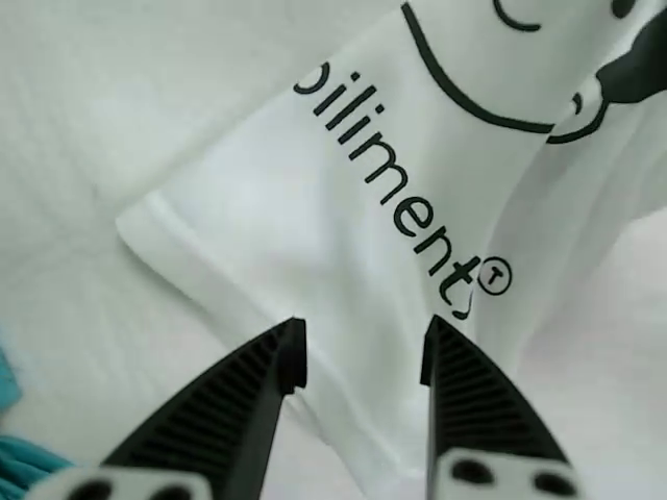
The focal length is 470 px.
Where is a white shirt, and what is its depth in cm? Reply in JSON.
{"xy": [344, 208], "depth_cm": 16.0}
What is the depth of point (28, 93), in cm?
15.1
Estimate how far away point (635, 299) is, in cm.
16.8
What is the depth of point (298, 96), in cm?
14.9
